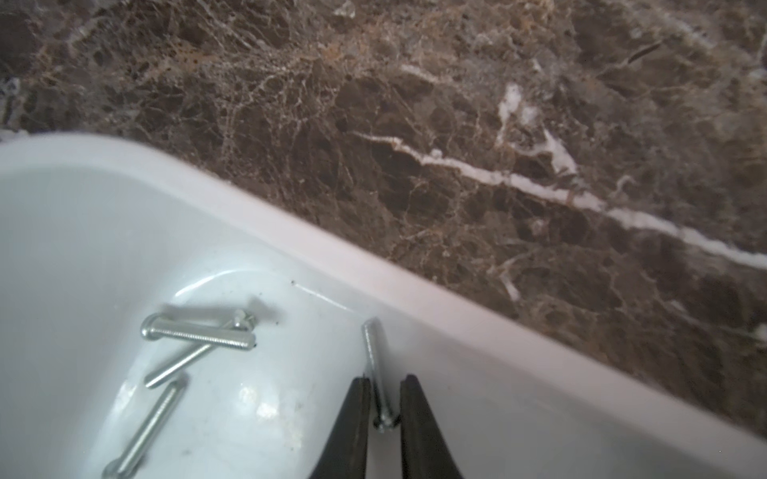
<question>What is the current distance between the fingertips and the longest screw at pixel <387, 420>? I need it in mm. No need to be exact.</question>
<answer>9</answer>
